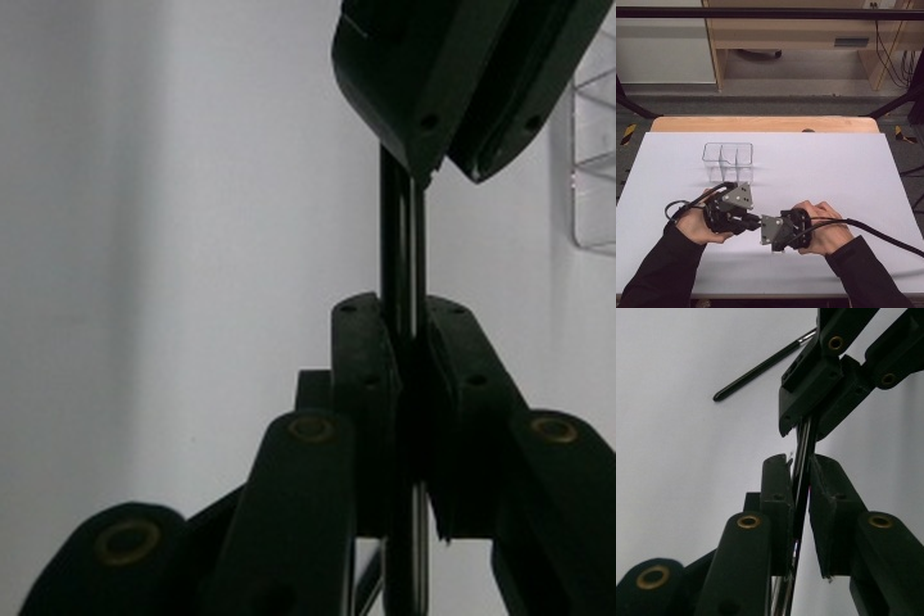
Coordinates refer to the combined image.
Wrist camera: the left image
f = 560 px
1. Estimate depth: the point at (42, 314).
16.8 centimetres
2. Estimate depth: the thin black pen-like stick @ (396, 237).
9.2 centimetres
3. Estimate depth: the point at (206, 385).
18.9 centimetres
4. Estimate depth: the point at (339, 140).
21.8 centimetres
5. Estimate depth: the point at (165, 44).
18.9 centimetres
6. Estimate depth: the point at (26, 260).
16.7 centimetres
